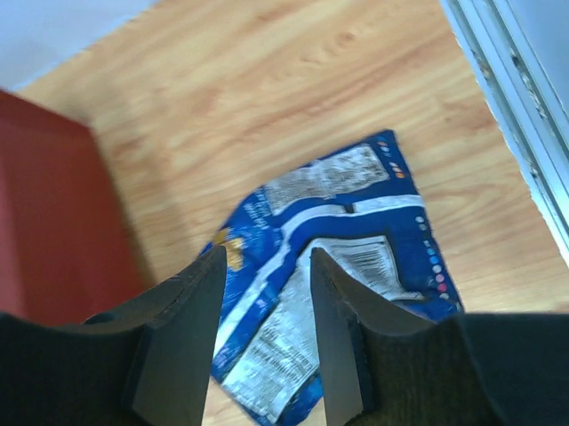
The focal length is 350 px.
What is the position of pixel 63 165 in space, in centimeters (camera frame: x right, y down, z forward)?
(-21.6, -4.5, 33.9)

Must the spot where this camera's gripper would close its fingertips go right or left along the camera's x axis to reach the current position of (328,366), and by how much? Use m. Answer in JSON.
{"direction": "right", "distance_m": 0.019}

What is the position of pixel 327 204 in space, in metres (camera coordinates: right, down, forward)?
(0.037, -0.005, 0.283)

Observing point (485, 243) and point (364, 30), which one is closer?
point (485, 243)

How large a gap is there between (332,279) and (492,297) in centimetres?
24.9

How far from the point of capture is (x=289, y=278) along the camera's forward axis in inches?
11.36

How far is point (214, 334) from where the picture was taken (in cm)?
12.5

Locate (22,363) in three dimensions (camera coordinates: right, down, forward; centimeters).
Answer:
(-2.9, 1.7, 3.8)

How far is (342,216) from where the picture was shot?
27.5cm

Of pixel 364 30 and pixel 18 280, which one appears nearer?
pixel 18 280

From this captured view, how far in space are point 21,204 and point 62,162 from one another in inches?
2.97

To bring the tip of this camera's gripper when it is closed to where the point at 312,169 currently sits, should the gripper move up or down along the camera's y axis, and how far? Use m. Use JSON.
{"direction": "up", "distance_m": 0.056}

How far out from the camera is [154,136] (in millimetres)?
390

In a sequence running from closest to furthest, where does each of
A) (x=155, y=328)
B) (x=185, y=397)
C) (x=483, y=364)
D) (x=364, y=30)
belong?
(x=483, y=364), (x=155, y=328), (x=185, y=397), (x=364, y=30)

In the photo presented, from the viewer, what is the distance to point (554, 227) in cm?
27.7

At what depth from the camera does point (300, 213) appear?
0.284m

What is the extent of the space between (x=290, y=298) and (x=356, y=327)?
0.761 ft

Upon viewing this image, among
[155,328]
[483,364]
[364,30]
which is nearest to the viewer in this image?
[483,364]

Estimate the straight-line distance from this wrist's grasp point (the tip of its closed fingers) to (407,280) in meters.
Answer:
0.140

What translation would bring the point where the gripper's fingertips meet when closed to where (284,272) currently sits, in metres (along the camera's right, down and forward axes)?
(0.009, 0.032, 0.140)

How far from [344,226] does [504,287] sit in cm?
14.7

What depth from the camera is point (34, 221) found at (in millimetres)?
279

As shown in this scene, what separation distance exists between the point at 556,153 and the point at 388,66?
0.159 meters

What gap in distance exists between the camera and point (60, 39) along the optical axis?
0.405 meters

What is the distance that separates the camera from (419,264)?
249 mm

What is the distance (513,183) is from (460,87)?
0.094 meters

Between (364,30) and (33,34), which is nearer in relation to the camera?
(364,30)
